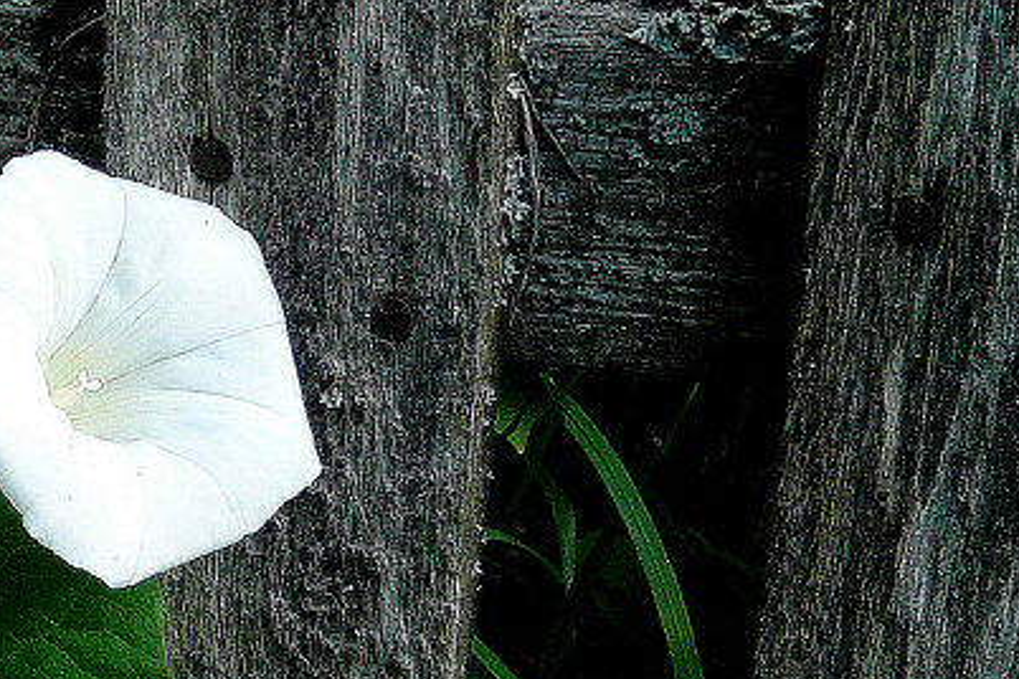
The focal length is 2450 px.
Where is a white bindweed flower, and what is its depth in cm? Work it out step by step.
Location: (120, 371)
Opposite edges: (8, 168), (221, 543)
Size in pixels = √((221 − 8)² + (543 − 168)²) = 431 px
Real size ≈ 6.0 cm
Depth = focal length × real size / size in pixels = 2450 × 6.0 / 431 = 34.1 cm
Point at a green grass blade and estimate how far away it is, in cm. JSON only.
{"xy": [672, 634], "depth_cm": 43.4}
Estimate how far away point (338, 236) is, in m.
0.377
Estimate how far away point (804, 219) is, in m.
0.368
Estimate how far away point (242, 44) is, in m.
0.372
